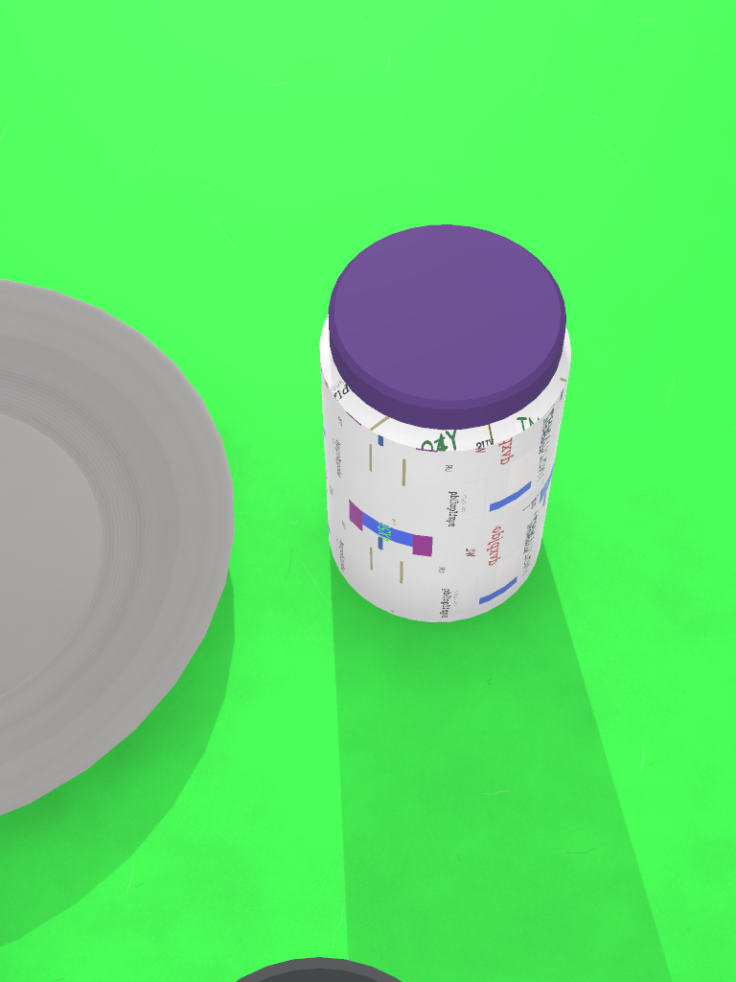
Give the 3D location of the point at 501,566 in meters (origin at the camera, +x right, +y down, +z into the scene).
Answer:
(0.049, 0.028, 0.581)

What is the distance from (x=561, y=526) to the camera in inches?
24.92

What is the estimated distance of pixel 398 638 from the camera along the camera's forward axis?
1.987ft

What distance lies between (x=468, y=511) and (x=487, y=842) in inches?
4.74

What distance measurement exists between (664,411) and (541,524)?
0.338 feet

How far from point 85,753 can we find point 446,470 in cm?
16.5

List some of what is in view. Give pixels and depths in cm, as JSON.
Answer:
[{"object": "jar", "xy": [441, 418], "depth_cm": 49.7}]

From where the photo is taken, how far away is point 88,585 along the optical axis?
614 millimetres

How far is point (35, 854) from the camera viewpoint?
559 millimetres

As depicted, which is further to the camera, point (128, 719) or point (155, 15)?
point (155, 15)

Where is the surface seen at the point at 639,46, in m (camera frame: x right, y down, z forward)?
(0.135, -0.221, 0.786)

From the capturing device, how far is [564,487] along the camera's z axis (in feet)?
2.109

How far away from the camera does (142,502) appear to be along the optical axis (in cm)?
62.9

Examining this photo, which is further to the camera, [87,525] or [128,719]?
[87,525]

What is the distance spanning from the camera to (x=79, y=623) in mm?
605

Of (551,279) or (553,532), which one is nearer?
(551,279)

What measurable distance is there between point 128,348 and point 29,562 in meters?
0.100

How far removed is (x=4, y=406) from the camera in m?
0.661
